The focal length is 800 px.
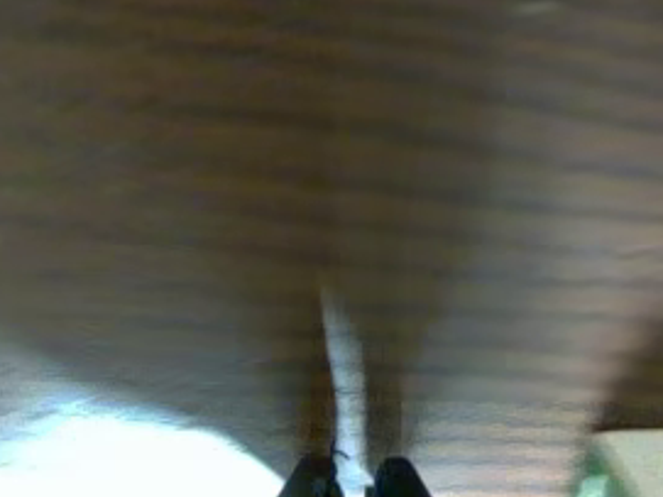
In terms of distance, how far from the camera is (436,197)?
0.085m

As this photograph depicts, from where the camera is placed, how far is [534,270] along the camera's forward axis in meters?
0.091

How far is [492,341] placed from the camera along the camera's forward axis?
95 mm

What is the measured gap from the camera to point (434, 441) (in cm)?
10.0

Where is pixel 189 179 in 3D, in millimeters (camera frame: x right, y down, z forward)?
(-14, -7, 80)

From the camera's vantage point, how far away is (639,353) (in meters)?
0.099

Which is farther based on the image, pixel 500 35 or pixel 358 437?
pixel 358 437

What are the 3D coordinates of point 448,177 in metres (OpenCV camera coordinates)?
(0.013, -0.008, 0.084)

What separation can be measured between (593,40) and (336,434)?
54mm

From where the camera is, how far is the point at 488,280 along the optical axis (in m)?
0.091

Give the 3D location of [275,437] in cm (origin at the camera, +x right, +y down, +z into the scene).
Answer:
(-0.7, 2.2, 9.6)

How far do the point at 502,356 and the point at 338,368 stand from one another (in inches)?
0.79

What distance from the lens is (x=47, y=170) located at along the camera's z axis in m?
0.078

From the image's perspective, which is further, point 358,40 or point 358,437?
point 358,437

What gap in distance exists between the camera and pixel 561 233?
8.9cm

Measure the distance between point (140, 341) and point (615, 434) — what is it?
6.0 centimetres

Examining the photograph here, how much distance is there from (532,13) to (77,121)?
0.045 m

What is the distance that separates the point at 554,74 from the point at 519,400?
0.041 m

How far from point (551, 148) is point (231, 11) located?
0.036 m

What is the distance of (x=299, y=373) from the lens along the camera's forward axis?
0.305 feet

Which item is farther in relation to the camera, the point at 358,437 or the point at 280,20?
the point at 358,437
